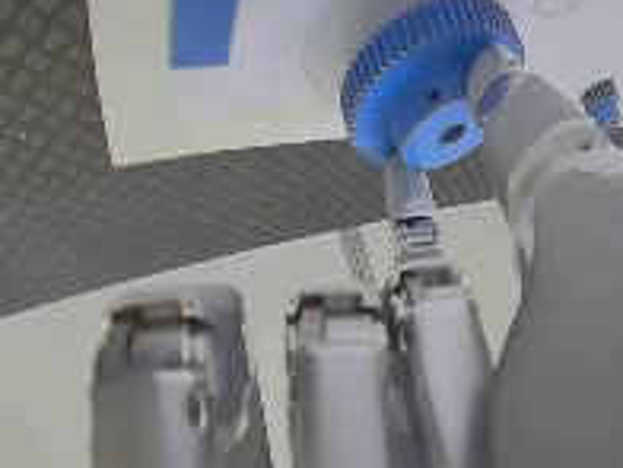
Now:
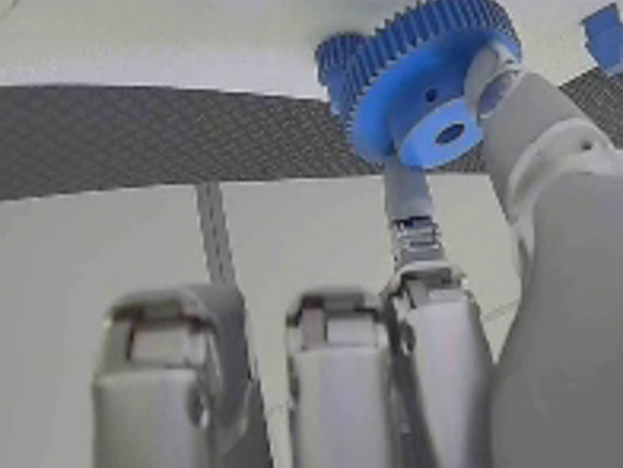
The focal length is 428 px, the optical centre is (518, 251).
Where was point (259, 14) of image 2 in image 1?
[564, 74]
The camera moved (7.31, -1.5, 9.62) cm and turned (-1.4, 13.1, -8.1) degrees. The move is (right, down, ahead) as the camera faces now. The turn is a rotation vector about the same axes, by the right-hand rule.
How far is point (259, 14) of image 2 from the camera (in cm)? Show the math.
Same point in image 1: (564, 74)
Lens distortion: too large to triangulate
Depth ≈ 12.1 cm
